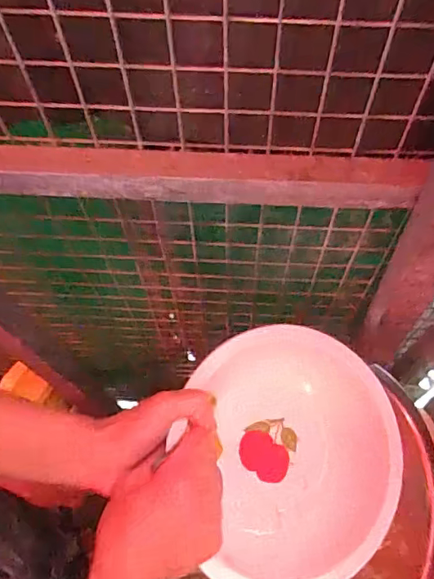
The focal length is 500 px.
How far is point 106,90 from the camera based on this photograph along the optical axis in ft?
1.212

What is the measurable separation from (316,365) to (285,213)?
15.0 centimetres

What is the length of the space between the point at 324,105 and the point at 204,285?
0.315 m

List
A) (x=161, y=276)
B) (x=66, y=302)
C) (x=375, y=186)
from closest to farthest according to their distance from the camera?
(x=375, y=186), (x=161, y=276), (x=66, y=302)

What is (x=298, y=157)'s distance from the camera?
16.09 inches

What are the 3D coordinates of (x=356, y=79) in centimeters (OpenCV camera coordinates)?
(9.7, -14.5, 34.2)

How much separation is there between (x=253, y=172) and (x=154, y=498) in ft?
0.841

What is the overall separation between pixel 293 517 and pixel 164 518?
0.162 meters

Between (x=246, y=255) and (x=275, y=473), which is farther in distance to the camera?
(x=246, y=255)

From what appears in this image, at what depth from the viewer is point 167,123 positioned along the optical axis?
1.288ft

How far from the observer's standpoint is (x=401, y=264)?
0.440 metres

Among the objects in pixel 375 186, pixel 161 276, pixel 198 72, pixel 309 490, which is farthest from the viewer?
pixel 161 276

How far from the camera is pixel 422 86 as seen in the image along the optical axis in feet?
1.125

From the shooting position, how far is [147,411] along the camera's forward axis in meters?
0.386

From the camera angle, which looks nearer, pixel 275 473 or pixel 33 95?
pixel 33 95

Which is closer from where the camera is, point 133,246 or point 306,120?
point 306,120

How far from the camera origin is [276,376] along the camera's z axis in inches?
18.25

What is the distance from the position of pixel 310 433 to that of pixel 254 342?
11.5 cm

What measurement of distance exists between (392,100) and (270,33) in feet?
0.343

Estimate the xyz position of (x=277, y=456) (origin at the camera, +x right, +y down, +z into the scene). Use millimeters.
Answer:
(58, 159, 475)

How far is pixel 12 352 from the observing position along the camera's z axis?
2.090ft

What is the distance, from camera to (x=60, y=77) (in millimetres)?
361

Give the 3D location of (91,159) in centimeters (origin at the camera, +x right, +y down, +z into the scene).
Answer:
(-10.2, -10.6, 41.4)
